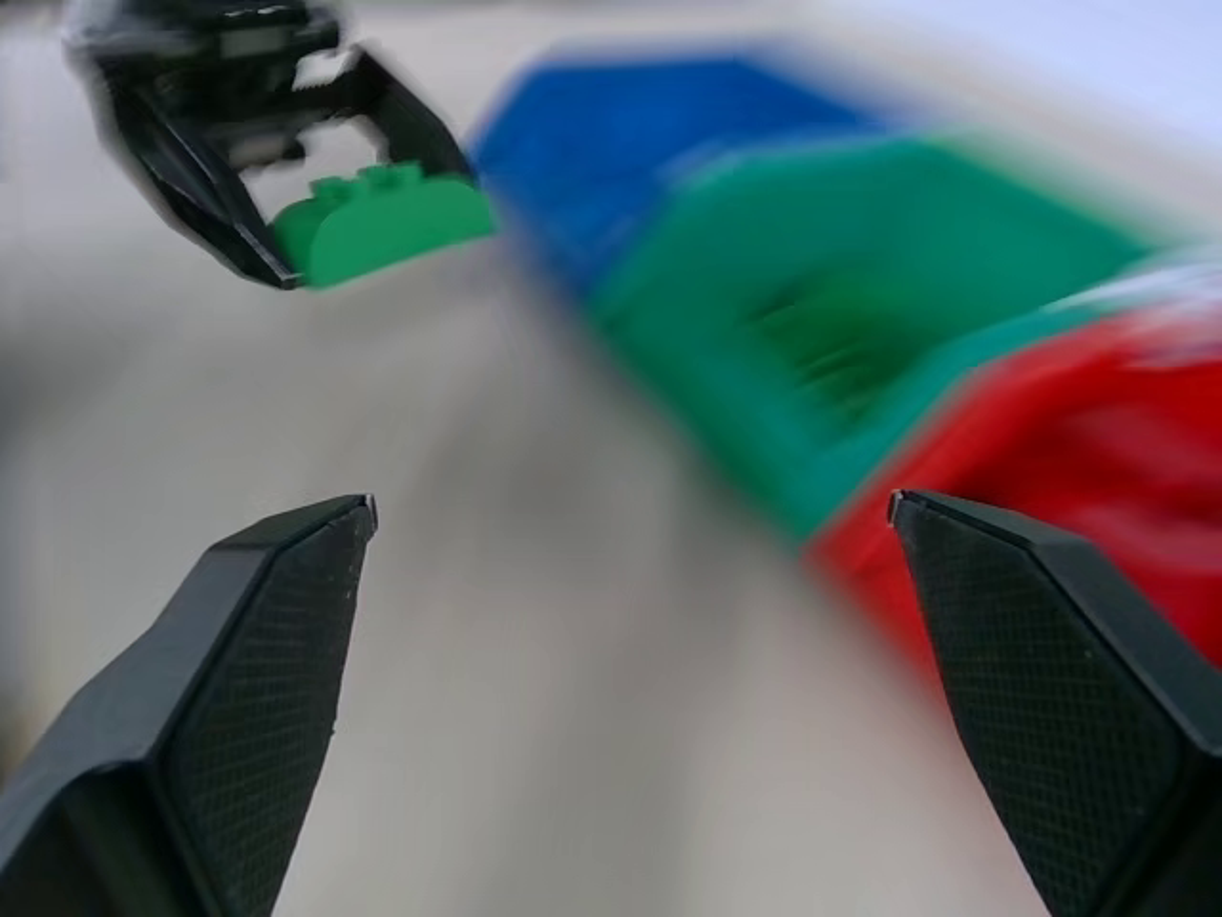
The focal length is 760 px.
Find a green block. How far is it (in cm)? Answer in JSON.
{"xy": [380, 218], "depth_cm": 21.2}
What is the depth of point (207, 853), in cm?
5.9
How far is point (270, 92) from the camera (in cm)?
22.9
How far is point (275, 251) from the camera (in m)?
0.199
